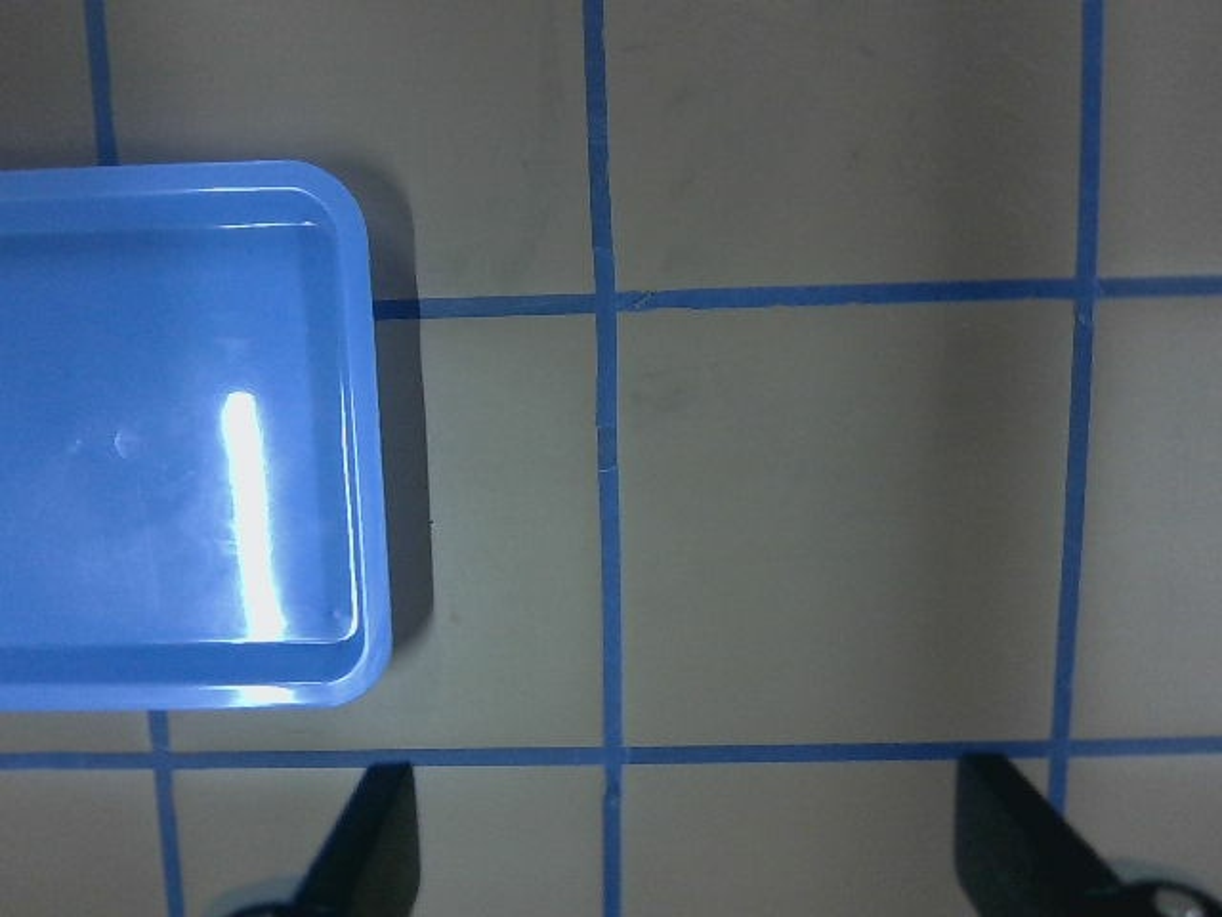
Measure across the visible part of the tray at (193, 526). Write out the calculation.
Actual size ≈ 26.4 cm
Edge pixels: (194, 165), (194, 705)
Apparent size = 705 − 165 = 540 px
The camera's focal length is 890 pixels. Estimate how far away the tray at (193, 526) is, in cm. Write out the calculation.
Distance = focal length × actual size ÷ apparent size = 890 × 26.4 ÷ 540 = 43.5 cm
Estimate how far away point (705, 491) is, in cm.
45.9
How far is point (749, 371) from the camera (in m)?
0.449
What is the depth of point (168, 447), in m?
0.458
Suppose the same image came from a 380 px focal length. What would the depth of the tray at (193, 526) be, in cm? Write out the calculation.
Distance = focal length × actual size ÷ apparent size = 380 × 26.4 ÷ 540 = 18.6 cm
